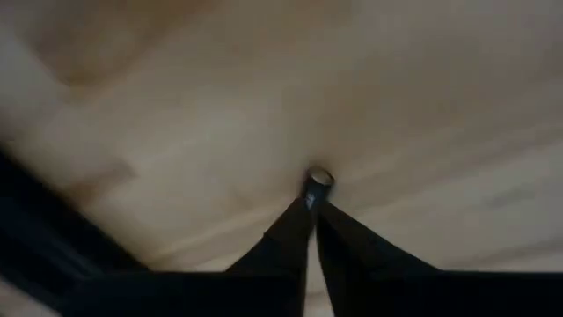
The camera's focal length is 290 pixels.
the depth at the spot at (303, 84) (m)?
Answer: That's 0.110 m.
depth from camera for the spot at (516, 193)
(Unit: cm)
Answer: Around 12.5 cm.
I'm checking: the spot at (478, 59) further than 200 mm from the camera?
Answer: No.
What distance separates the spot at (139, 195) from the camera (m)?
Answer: About 0.152 m.
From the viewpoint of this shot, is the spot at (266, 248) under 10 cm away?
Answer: Yes.
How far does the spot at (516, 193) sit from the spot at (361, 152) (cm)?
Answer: They're about 7.2 cm apart.
